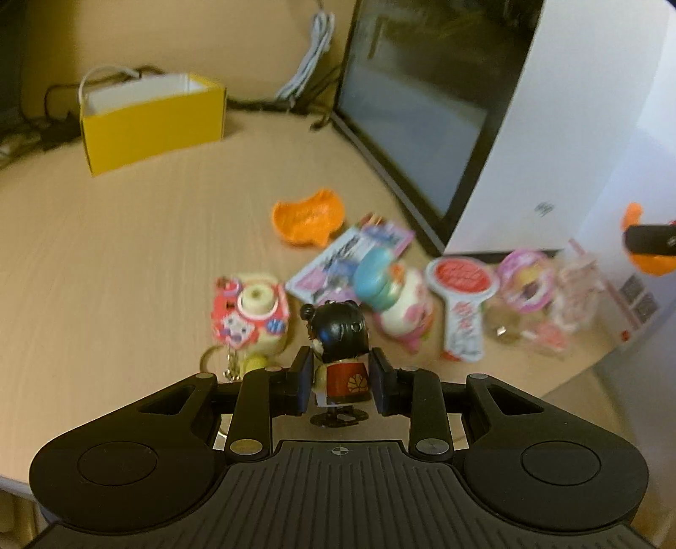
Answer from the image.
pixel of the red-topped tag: 461,304
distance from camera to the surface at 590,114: 19.7 cm.
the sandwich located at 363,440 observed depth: No sandwich in this image.
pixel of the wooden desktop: 127,254
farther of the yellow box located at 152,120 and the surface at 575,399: The yellow box located at 152,120.
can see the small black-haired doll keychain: Yes.
